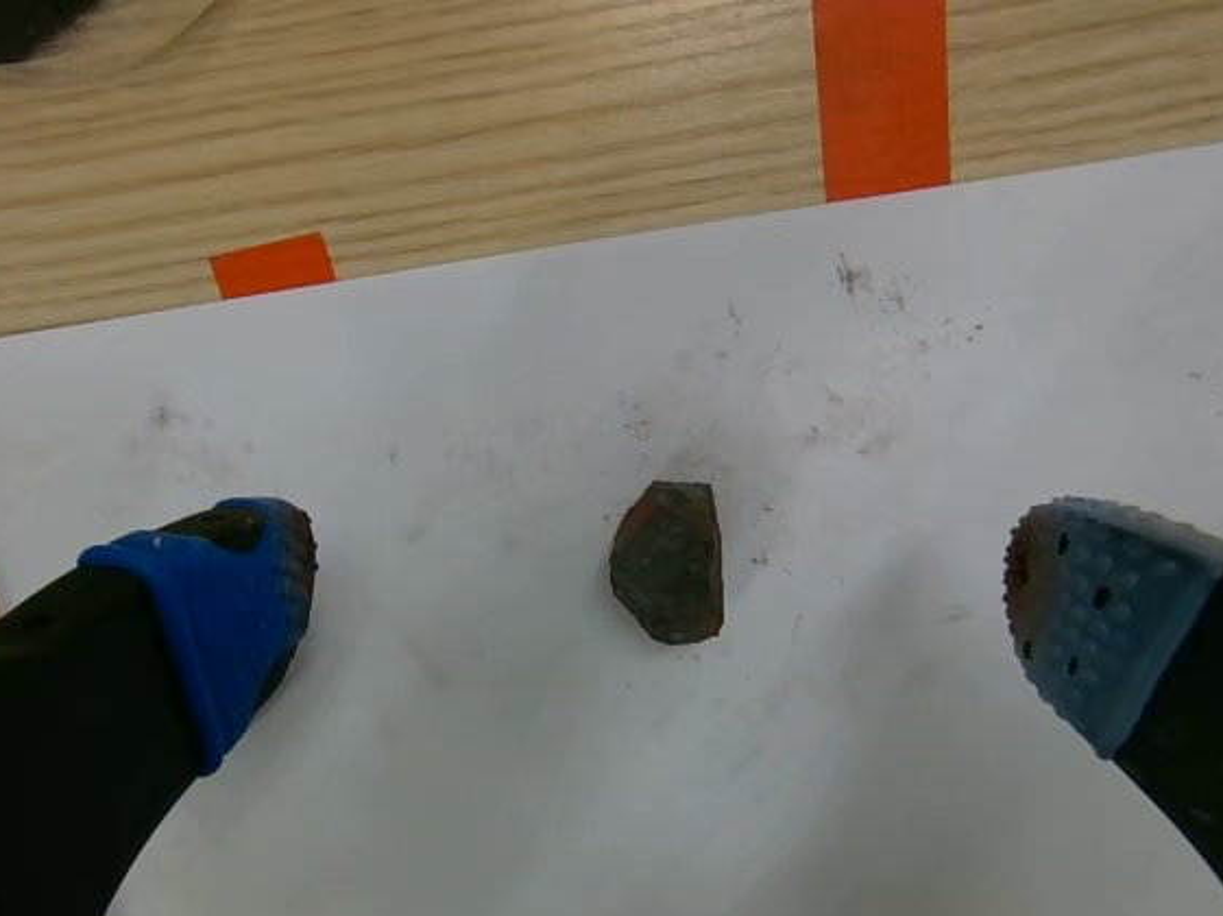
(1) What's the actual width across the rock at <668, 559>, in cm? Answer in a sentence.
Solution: The rock at <668, 559> has a width of 1.8 cm.
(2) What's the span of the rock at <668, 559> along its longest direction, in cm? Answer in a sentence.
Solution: The longest side of the rock at <668, 559> is approximately 2.9 cm.
